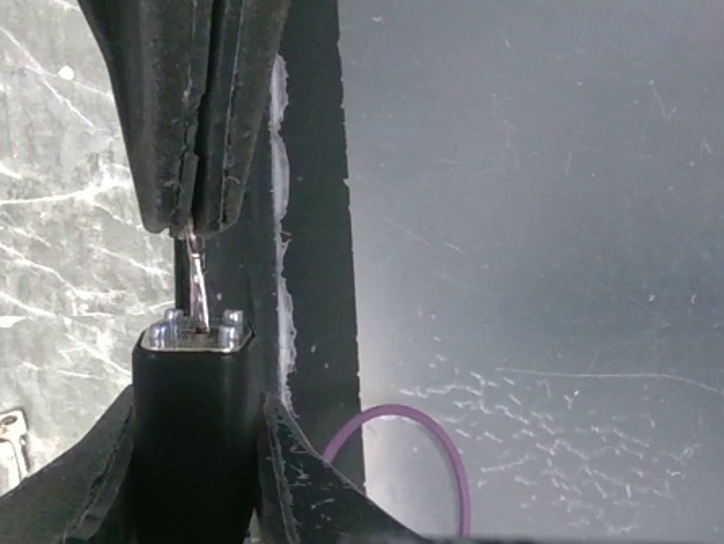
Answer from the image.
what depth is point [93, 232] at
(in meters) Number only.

0.462

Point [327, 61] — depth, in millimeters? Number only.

533

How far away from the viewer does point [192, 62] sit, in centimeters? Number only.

8.8

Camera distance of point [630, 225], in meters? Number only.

0.593

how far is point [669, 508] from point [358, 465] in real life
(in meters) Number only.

0.247

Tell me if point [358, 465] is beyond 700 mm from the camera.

No

